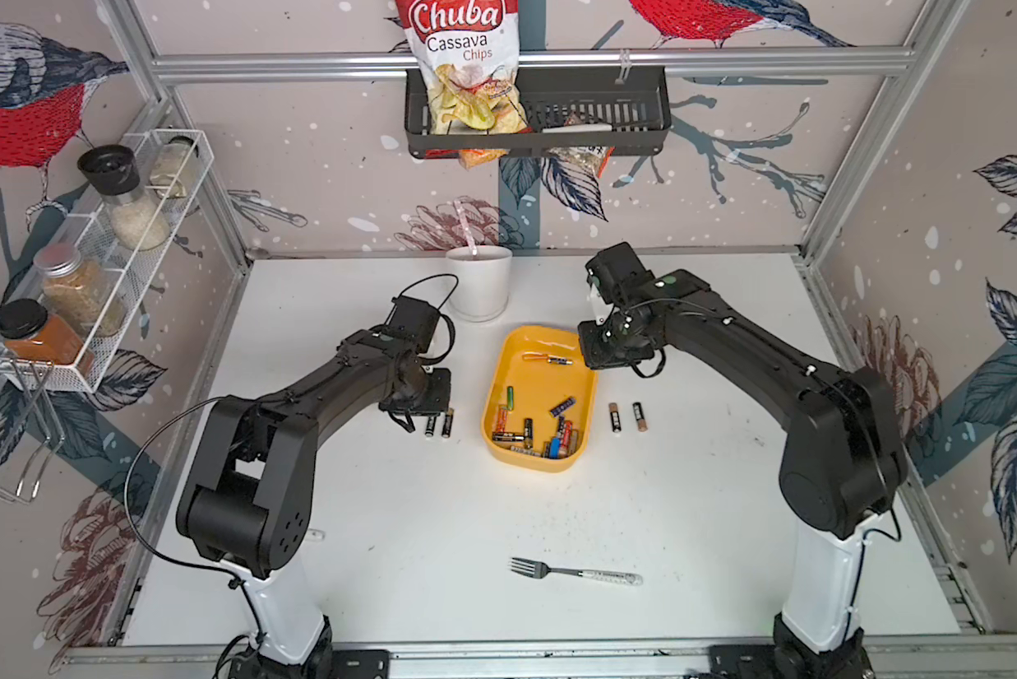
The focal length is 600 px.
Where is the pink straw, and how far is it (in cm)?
(468, 234), 110.0 cm
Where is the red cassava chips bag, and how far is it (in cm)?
(470, 60), 86.0 cm
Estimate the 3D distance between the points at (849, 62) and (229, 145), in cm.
106.8
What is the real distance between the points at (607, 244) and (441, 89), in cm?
52.4
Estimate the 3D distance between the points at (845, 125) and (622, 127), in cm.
46.5
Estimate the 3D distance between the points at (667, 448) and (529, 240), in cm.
51.8
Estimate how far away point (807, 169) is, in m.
1.16
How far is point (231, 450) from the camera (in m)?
0.50
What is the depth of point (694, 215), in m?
1.24
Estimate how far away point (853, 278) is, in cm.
114.8
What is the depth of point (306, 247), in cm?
126.8
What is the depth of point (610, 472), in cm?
93.5
